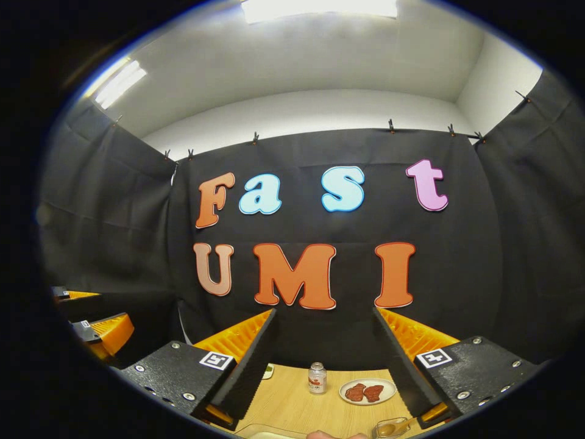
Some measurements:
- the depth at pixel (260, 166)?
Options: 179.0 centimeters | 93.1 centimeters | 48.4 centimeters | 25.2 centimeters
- 93.1 centimeters
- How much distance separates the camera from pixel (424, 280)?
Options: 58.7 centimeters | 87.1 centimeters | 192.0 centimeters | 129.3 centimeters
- 58.7 centimeters
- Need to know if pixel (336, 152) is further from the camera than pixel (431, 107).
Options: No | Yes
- No
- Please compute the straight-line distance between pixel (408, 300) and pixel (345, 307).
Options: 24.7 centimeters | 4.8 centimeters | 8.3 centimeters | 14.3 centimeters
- 24.7 centimeters
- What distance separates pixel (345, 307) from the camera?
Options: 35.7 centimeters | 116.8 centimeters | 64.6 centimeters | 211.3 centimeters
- 64.6 centimeters
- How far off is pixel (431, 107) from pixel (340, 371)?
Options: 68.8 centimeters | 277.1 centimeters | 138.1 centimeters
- 277.1 centimeters
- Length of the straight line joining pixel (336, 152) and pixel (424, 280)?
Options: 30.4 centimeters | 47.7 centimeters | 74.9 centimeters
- 74.9 centimeters
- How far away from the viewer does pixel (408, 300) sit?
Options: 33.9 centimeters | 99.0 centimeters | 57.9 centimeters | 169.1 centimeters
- 57.9 centimeters
